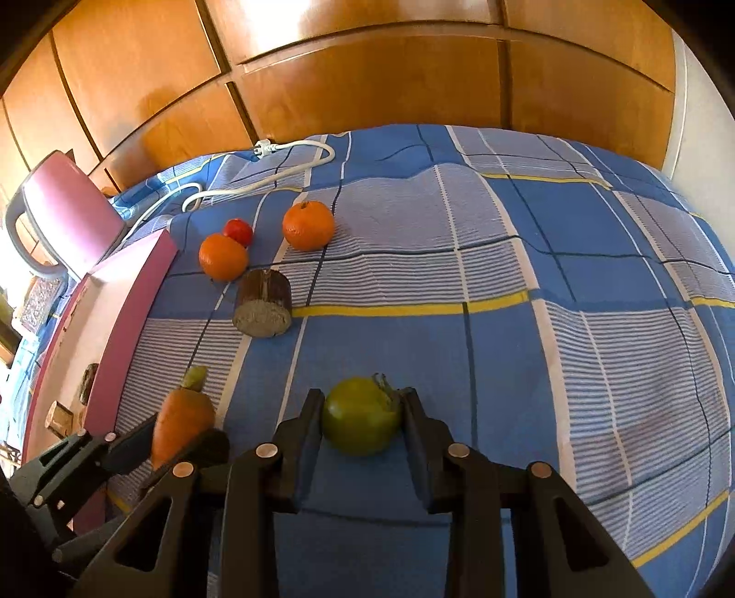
### Roughly how far is point (385, 124) from point (406, 506) in the actual scene?
425 millimeters

### Roughly how far is point (445, 557) from point (564, 133) in the actual scene?
511 millimeters

### Roughly how far is point (432, 458) from point (372, 436) in the actual scene?
27 millimeters

### What depth does the camera see point (564, 133) at?
276 millimeters

### Find the depth of point (406, 506).
94 millimeters

### how far away is point (372, 436) from the camera in this shot
96 millimeters

### Where along the depth axis is point (445, 557), counting from the camera?
77 millimeters

### Looking at this photo, would you say point (385, 124) is nearer to the camera than point (432, 458)? Yes or no?
no

